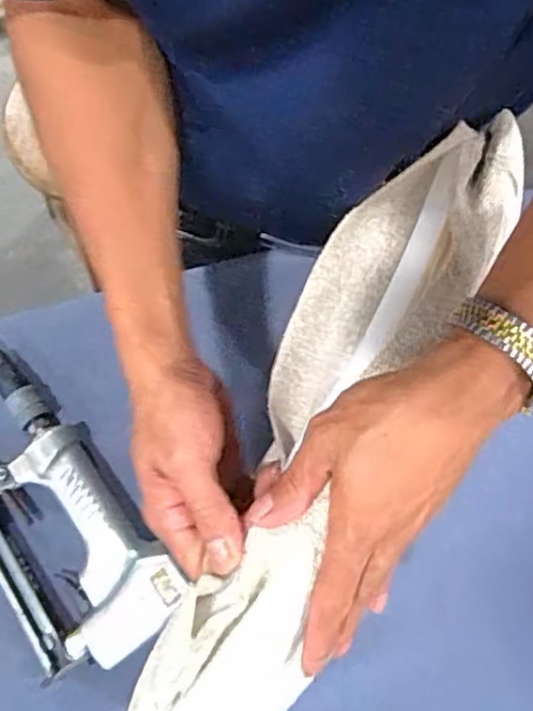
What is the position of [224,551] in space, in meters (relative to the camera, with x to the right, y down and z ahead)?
(-0.022, 0.099, 0.356)

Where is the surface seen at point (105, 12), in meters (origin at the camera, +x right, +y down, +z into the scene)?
(-0.088, -0.188, 0.351)

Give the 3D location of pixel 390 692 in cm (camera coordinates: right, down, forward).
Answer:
(8.9, 24.1, 51.8)

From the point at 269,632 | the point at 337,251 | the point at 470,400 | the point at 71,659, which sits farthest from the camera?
the point at 71,659

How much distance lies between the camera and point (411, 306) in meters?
0.377

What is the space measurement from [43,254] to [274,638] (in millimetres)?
1174

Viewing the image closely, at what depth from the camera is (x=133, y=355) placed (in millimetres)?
380

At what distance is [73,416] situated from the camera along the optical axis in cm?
55.0

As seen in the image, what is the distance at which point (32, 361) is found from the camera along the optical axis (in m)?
0.565

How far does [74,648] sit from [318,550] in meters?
0.235

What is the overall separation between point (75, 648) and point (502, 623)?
317 mm

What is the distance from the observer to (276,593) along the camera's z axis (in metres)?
0.356

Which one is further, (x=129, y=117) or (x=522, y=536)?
(x=522, y=536)

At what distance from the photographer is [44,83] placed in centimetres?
35.6

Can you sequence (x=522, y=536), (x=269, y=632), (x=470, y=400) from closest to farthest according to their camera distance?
(x=470, y=400)
(x=269, y=632)
(x=522, y=536)

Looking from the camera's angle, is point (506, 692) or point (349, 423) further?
point (506, 692)

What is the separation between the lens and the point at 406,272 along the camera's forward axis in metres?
0.390

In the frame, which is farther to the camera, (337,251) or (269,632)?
(337,251)

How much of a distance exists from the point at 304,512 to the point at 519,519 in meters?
0.276

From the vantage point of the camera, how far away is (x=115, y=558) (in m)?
0.500

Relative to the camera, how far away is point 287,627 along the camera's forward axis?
36.3 cm

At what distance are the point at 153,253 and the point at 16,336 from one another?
0.789 feet

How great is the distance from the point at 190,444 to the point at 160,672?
4.41 inches
